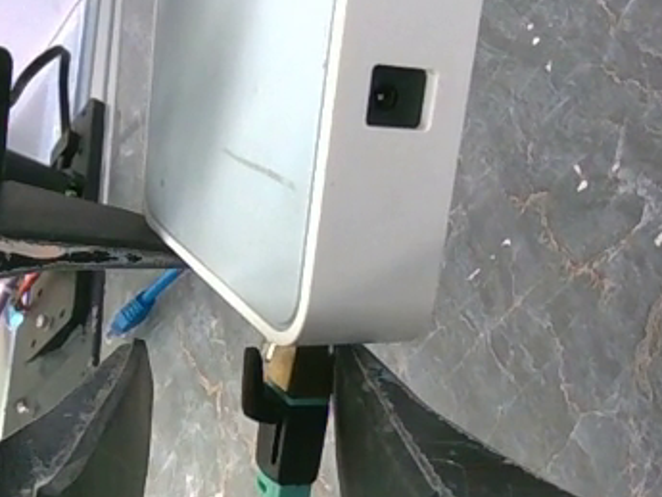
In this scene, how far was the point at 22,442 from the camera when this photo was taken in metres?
0.09

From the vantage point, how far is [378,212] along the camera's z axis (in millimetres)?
119

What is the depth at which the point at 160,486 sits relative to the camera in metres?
0.36

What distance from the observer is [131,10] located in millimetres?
639

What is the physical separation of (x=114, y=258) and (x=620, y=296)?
0.417 ft

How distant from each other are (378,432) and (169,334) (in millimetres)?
312

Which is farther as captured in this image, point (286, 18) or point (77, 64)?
point (77, 64)

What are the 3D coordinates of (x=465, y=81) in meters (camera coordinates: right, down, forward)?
(0.018, -0.023, 0.118)

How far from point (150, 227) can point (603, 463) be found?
123 mm

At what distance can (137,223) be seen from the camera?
0.672 feet

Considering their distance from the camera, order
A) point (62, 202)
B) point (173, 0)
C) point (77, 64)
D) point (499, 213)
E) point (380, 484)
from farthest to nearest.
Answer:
point (77, 64) → point (499, 213) → point (62, 202) → point (173, 0) → point (380, 484)

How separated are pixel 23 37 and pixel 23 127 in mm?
103

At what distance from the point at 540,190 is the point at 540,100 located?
3.2cm

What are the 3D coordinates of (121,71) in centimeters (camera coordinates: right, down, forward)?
(-15.5, -13.0, 60.3)

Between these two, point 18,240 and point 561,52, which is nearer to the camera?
point 18,240

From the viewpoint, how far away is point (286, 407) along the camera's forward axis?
14.2 centimetres

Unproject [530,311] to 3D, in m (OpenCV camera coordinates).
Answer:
(0.055, 0.018, 0.238)

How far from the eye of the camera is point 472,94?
0.951 ft

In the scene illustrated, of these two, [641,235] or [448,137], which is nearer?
[448,137]

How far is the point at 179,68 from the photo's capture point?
17.5 cm

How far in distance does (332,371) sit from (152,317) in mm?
291

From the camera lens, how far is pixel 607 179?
0.769 feet

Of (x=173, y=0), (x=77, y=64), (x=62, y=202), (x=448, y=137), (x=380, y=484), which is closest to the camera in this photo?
(x=380, y=484)
